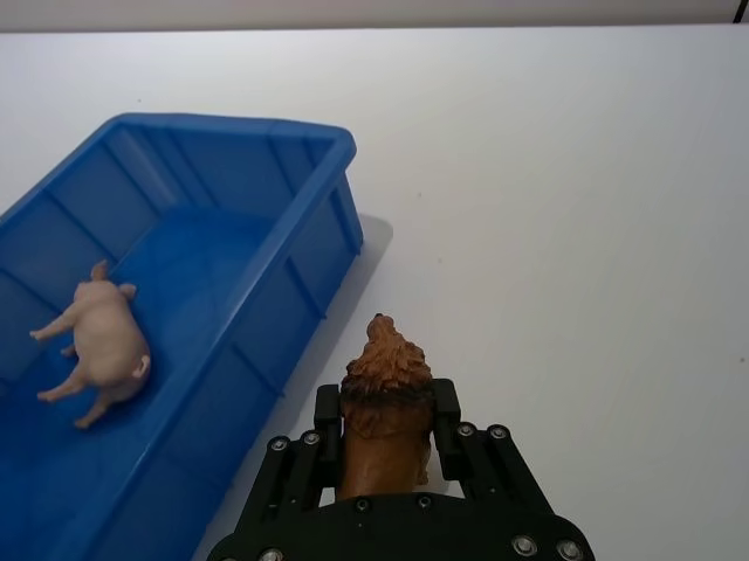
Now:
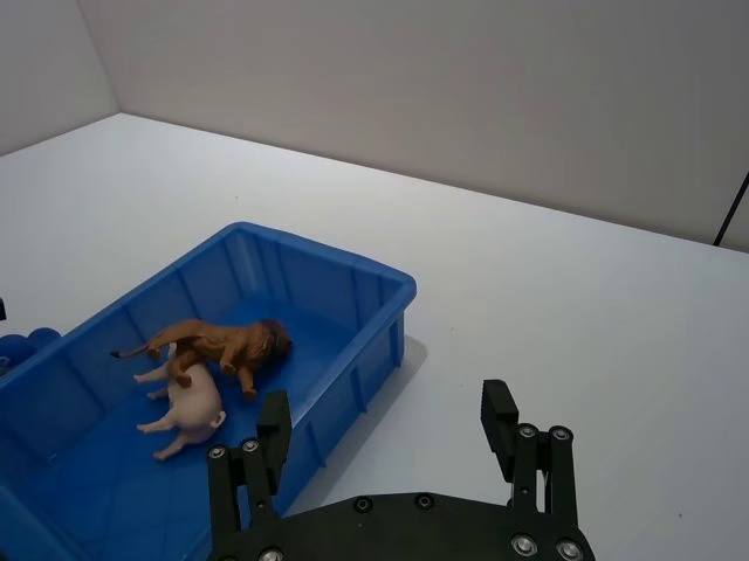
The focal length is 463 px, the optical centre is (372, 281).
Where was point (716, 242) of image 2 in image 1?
[737, 18]
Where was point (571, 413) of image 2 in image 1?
[583, 265]
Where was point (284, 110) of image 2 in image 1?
out of view
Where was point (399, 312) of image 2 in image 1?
[337, 178]
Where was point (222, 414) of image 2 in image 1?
[145, 359]
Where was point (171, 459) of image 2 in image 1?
[96, 426]
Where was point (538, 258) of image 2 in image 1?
[514, 89]
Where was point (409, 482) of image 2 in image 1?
hidden
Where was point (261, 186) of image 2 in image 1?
[167, 80]
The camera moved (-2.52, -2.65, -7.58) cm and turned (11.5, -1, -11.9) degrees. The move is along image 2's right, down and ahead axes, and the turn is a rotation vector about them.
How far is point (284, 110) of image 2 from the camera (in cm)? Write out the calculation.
Same point in image 1: out of view, so can't triangulate
Depth: about 64.6 cm
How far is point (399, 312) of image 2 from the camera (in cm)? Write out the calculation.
Same point in image 1: (337, 178)
Lens distortion: small
With the camera's turn undone = (337, 178) rotated by (-11.5, 1, 11.9) degrees = (358, 268)
Shift in y = 268 - 312 = -44 px
Pixels from centre = 268 - 281 = -13 px
Depth = (focal length * move down - pixels from centre * move ahead) / shift = (463 * (-2.65) - (-13) * (-7.58)) / (-44) = (-1226.95 - 98.54) / (-44) = -1325.49 / (-44) = 30.1 cm
